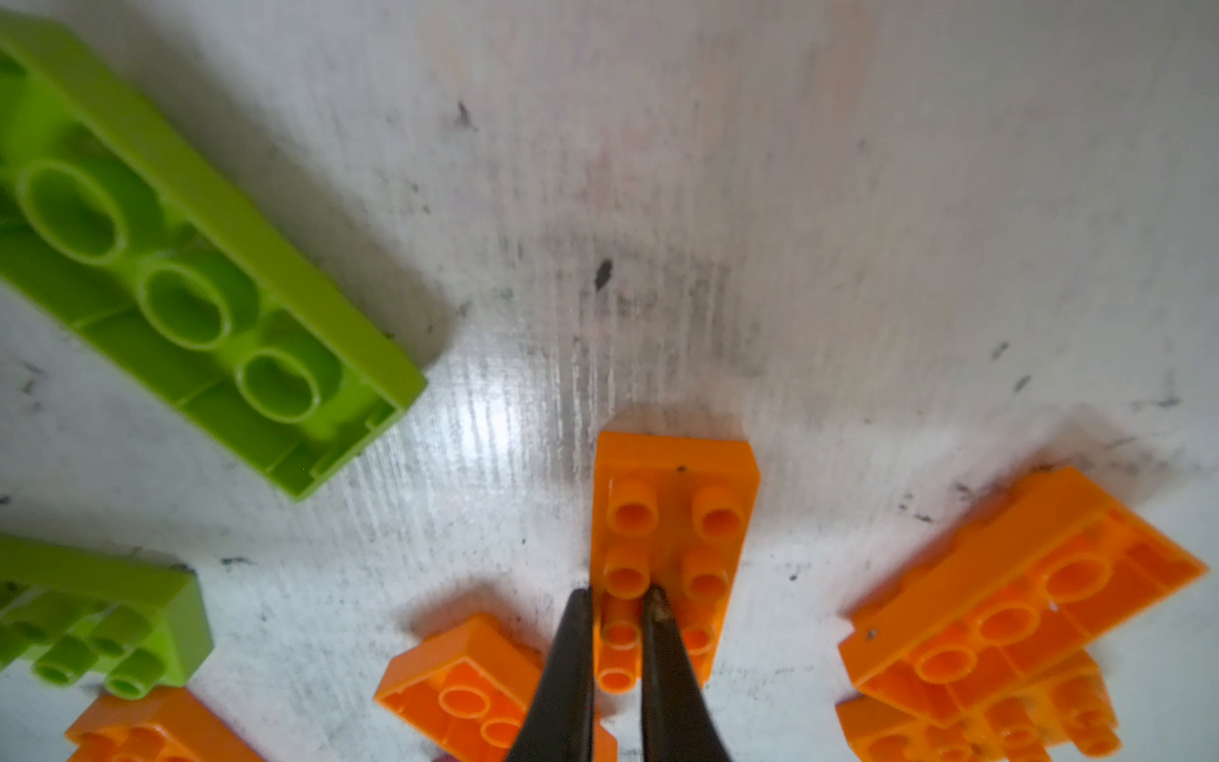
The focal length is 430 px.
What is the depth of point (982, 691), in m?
0.103
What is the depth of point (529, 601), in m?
0.114
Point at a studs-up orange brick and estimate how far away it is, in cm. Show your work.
Position in the image: (675, 490)
Endpoints: (591, 561), (736, 571)
Span in pixels = √((736 − 591)² + (571 − 561)²) = 145 px
Physical span ≈ 3.1 cm
Depth = focal length × physical span / span in pixels = 430 × 3.1 / 145 = 9.2 cm
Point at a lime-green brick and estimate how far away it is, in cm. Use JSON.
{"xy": [141, 249], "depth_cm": 6.3}
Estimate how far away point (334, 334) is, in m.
0.067
